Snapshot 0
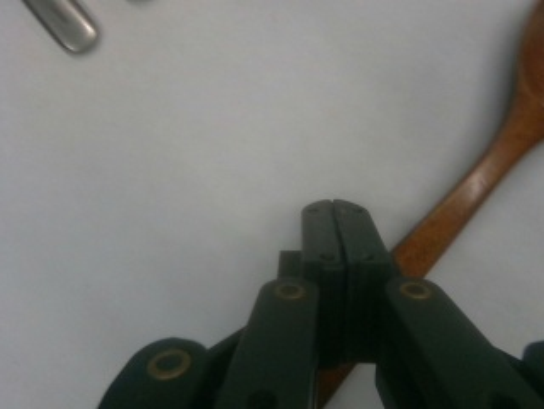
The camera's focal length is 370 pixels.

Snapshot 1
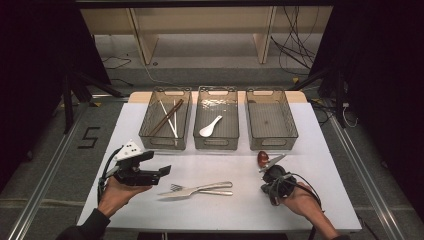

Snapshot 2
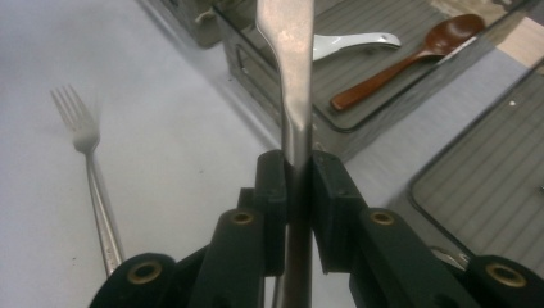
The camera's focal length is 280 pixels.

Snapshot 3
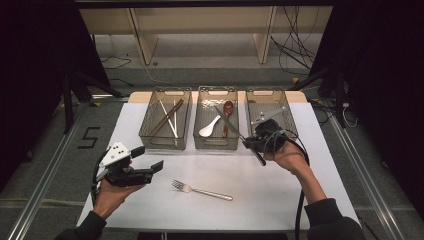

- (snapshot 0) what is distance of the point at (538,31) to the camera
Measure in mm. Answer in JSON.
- {"result_mm": 102}
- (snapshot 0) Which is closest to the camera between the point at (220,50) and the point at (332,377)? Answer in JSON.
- {"result": "point at (332,377)"}
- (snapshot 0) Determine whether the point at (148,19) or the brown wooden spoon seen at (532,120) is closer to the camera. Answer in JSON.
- {"result": "brown wooden spoon seen at (532,120)"}
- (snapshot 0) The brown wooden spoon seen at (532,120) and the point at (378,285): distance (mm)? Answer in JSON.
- {"result_mm": 75}
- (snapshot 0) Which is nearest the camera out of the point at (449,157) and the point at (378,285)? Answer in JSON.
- {"result": "point at (378,285)"}
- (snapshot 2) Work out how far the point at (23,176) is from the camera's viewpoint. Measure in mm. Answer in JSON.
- {"result_mm": 243}
